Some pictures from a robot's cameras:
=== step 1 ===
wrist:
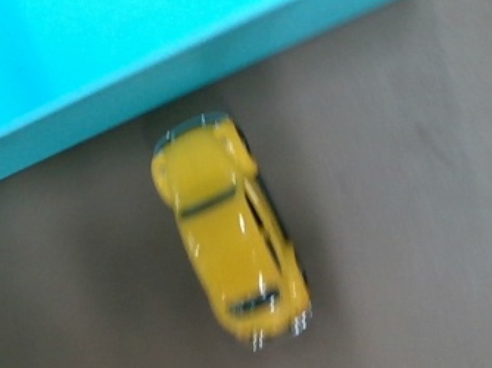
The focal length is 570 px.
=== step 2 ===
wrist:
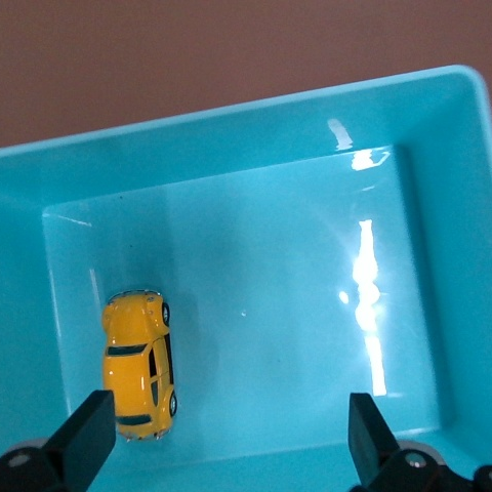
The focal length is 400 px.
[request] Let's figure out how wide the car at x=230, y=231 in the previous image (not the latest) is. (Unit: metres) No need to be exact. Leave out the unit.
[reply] 0.05
